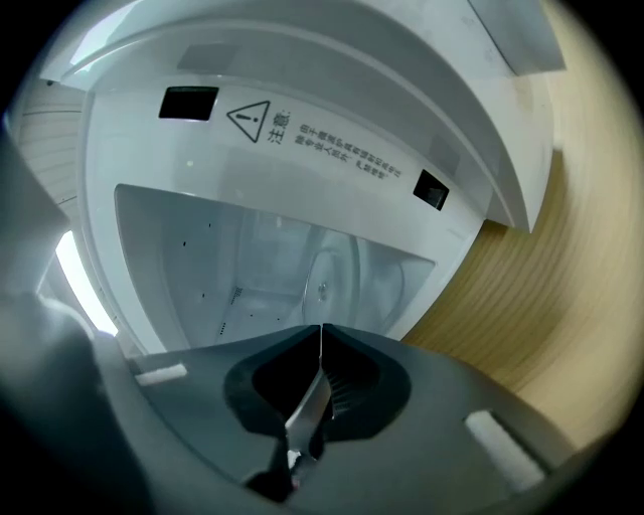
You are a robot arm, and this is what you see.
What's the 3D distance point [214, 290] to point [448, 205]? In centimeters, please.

34.6 centimetres.

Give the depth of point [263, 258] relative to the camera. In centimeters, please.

34.2 centimetres.

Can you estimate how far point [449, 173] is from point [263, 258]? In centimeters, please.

35.4 centimetres.

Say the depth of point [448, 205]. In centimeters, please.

6.3 centimetres.

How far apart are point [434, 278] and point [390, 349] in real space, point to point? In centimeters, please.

5.5 centimetres.

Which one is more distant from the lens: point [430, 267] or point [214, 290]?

Point [214, 290].

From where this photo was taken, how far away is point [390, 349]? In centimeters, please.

7.0 centimetres.

